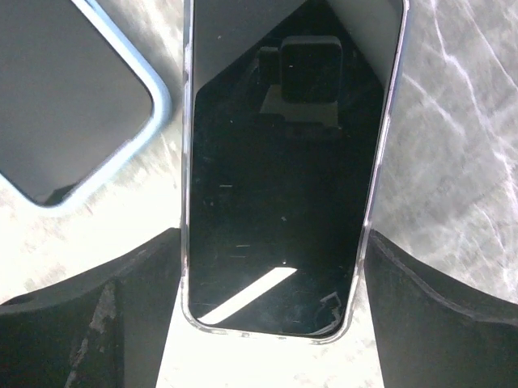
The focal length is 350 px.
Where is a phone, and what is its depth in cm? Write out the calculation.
Position in the image: (290, 62)
Endpoints: (182, 168), (377, 171)
Apparent span = √((377 - 182)² + (171 - 168)²) = 195 px
Actual span ≈ 7.0 cm
Distance from the camera = focal length · actual span / apparent span = 350 · 7.0 / 195 = 12.6 cm
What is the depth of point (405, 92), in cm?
13.3
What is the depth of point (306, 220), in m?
0.132
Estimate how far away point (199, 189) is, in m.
0.129
